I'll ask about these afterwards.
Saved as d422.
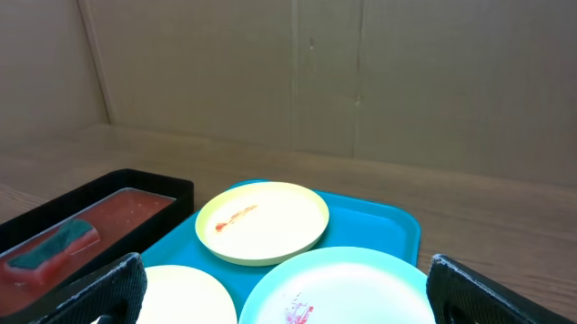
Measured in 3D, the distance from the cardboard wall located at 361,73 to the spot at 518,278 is forty centimetres.
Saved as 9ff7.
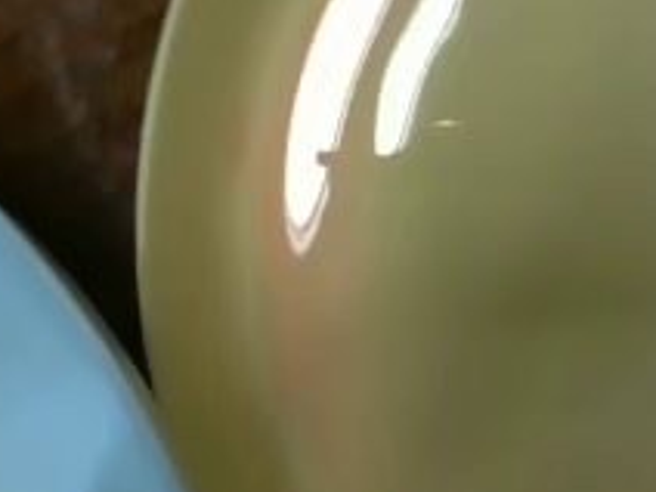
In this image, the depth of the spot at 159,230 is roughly thirteen centimetres.
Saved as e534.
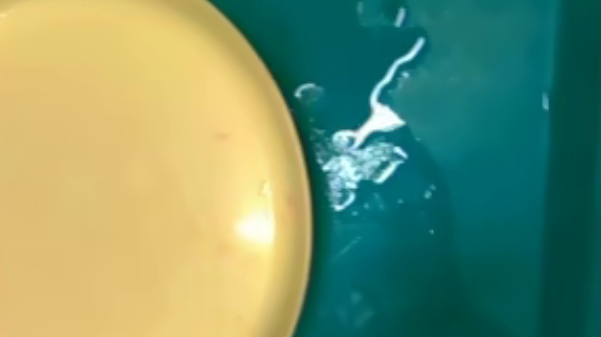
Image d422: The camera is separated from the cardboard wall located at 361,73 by fifty-seven centimetres.
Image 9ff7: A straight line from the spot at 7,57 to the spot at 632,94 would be nine centimetres long.
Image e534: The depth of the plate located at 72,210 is twenty-four centimetres.
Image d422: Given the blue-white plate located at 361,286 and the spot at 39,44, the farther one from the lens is the spot at 39,44.
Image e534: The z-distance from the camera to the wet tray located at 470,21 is twenty-two centimetres.
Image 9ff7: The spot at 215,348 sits fourteen centimetres from the camera.
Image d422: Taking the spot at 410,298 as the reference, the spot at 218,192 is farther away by twenty-four centimetres.
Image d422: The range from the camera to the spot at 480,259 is thirty-five centimetres.
